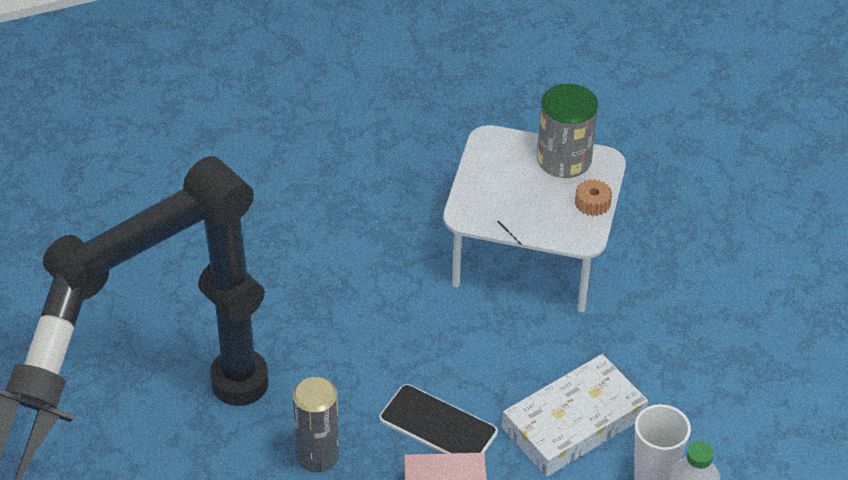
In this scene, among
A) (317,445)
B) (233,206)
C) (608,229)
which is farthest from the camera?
(608,229)

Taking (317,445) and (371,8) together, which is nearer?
(317,445)

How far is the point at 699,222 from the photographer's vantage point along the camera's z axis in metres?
2.672

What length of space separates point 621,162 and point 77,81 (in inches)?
32.83

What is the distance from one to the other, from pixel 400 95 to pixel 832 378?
767 millimetres

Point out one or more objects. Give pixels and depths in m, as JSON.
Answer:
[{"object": "can", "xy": [316, 424], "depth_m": 2.303}, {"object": "gear", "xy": [593, 197], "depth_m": 2.492}]

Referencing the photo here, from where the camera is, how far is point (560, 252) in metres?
2.462

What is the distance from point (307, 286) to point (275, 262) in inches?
2.43

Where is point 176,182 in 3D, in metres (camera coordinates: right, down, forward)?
(-0.349, -0.081, 2.708)

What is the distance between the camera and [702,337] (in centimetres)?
253.5

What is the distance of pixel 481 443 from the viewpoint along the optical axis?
240.6 cm

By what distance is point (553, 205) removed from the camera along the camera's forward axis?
2.512 m

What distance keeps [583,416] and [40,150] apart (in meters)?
0.894

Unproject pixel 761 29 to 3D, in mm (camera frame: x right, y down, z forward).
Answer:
(516, -322, 2939)

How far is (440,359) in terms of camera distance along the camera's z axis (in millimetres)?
2504

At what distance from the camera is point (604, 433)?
2404mm

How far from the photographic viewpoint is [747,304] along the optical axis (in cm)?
257.4

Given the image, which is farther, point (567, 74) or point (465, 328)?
point (567, 74)
